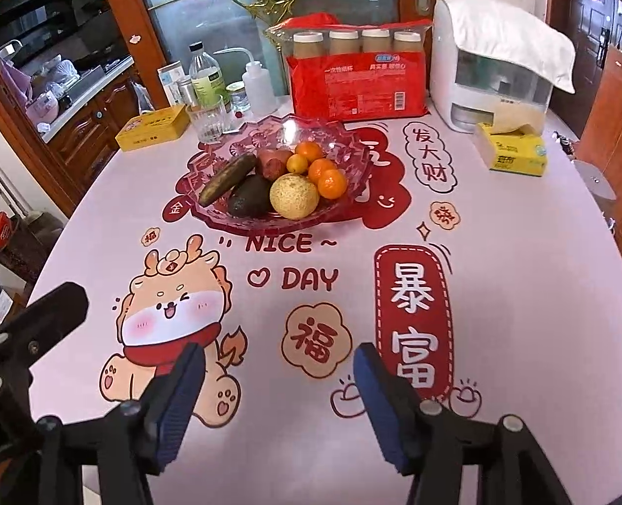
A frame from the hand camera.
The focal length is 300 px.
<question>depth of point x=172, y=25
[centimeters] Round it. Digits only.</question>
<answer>55</answer>
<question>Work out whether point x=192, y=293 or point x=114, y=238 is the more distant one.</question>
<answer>point x=114, y=238</answer>
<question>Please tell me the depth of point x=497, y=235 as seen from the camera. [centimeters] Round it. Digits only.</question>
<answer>40</answer>
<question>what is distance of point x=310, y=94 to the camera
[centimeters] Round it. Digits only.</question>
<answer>53</answer>
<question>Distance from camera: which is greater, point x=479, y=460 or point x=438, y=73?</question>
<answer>point x=438, y=73</answer>
